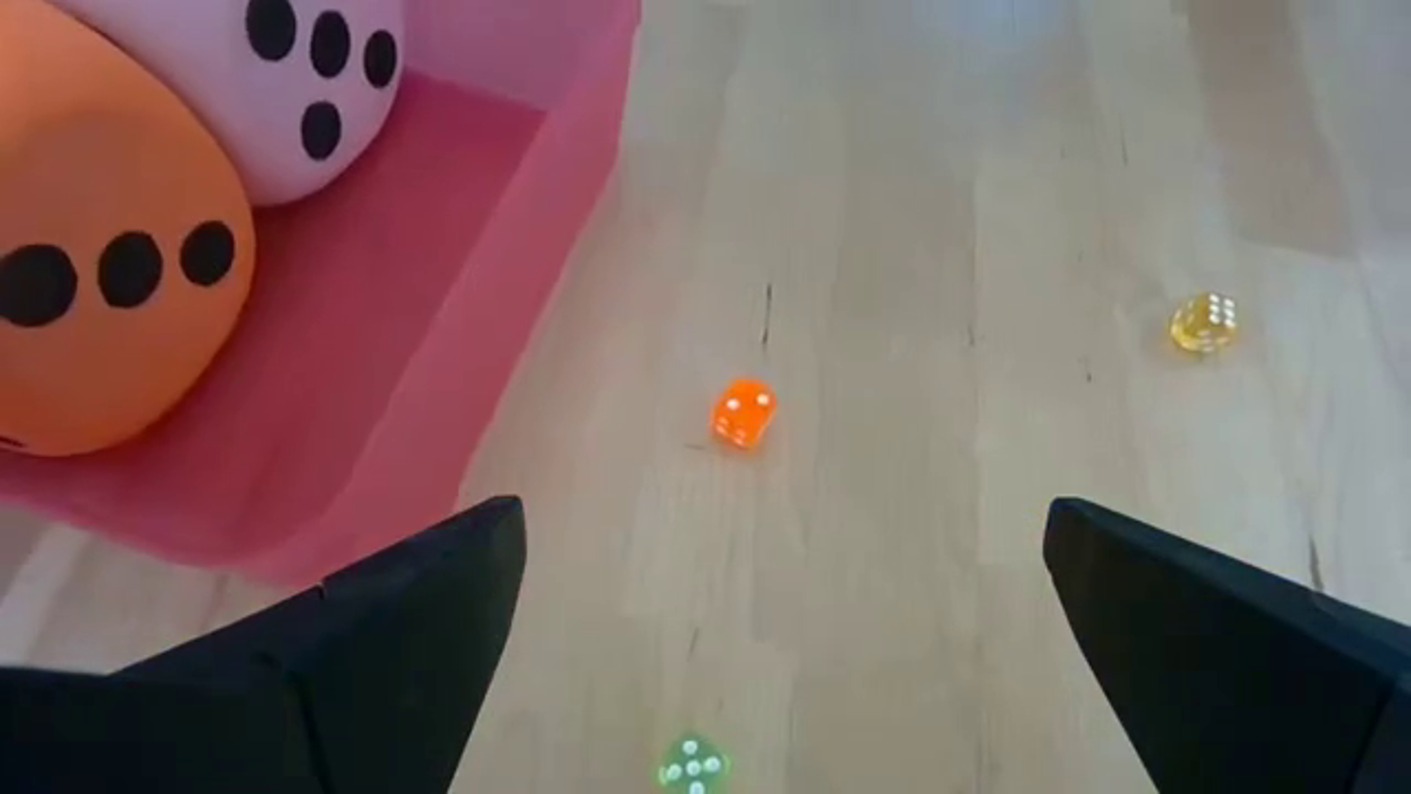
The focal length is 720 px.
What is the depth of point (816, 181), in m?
0.26
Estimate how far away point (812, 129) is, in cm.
27.1
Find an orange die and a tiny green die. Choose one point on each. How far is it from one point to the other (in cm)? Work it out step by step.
Orange die: at (741, 415), depth ≈ 20.5 cm
Tiny green die: at (697, 762), depth ≈ 16.7 cm
Gap across the image ≈ 8.1 cm
Depth gap = 20.5 − 16.7 = 3.8 cm
Total distance = √(gap across the image² + depth gap²) = √(8.1² + 3.8²) = 8.9 cm
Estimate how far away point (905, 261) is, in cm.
24.5
